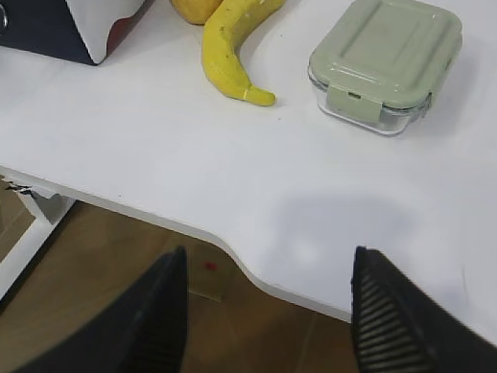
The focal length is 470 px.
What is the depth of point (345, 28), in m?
0.41
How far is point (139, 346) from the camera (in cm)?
8.1
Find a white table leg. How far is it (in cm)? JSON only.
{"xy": [12, 257], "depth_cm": 122.2}
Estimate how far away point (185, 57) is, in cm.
47.2
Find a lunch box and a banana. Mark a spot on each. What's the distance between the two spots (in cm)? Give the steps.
Lunch box: pixel (387, 58), depth ~ 38.5 cm
Banana: pixel (237, 34), depth ~ 45.8 cm
Offset across the image ~ 13.4 cm
Depth offset = 45.8 - 38.5 = 7.3 cm
Total distance = sqrt(offset across the image**2 + depth offset**2) = sqrt(13.4**2 + 7.3**2) = 15.3 cm
